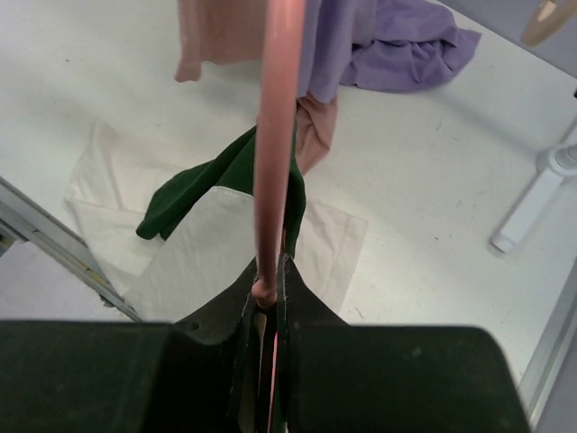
Question: Answer this for the image: point (284, 116) closer to the camera than point (409, 65)? Return a boolean.
Answer: True

Question: Does point (547, 234) fall at a range of less than 1 metre from the camera? Return a boolean.
Answer: True

Question: Point (122, 202) vs point (241, 317): is the first one nearer the camera? Return a boolean.
Answer: False

Question: So how far is point (241, 317) from point (547, 234)?
Answer: About 0.609 metres.

Question: At what distance from the camera does point (299, 108) appear?
Answer: About 0.544 metres.

